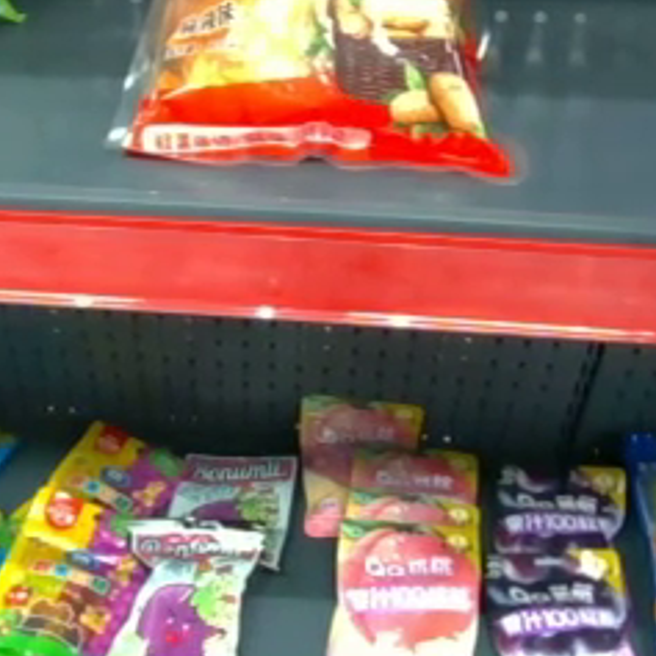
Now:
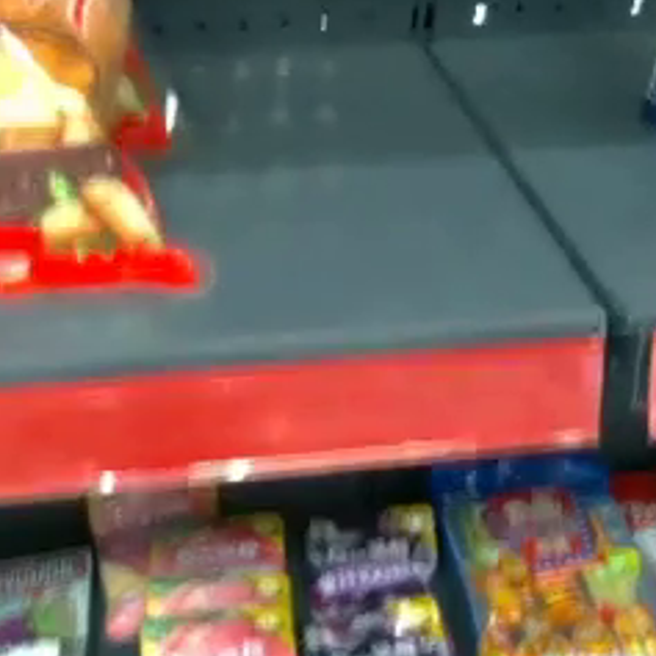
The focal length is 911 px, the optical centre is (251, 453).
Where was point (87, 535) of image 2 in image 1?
[295, 446]
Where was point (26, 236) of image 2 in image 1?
[376, 111]
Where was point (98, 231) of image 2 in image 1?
[435, 116]
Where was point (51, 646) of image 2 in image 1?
[254, 529]
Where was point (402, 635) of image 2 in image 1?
[581, 579]
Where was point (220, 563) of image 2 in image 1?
[415, 488]
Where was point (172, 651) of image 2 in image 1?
[367, 551]
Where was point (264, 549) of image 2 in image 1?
[457, 483]
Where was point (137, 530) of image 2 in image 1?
[341, 448]
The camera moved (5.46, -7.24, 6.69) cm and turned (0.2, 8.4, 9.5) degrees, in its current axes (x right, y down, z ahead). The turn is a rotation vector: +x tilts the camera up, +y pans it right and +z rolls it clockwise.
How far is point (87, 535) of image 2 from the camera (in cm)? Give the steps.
In image 1: (295, 446)
Lens distortion: small
Corrected for the turn = (295, 446) rotated by (-0.2, -8.4, -9.5) degrees = (160, 453)
Parallax in y = 453 - 535 = -82 px
Pixels from centre = 453 - 453 = 0 px
Depth = (focal length · move down - pixels from centre · move ahead) / parallax = (911 · (-7.24) - 0 · 6.69) / (-82) = (-6595.64 - 0) / (-82) = -6595.64 / (-82) = 80.4 cm
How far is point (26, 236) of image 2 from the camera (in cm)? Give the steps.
In image 1: (376, 111)
Lens distortion: small
Corrected for the turn = (376, 111) rotated by (-0.2, -8.4, -9.5) degrees = (185, 111)
Parallax in x = 185 - 26 = 159 px
Pixels from centre = 185 - 251 = -66 px
Depth = (focal length · move right - pixels from centre · move ahead) / parallax = (911 · 5.46 - (-66) · 6.69) / 159 = (4974.06 - (-441.54)) / 159 = 5415.6 / 159 = 34.1 cm
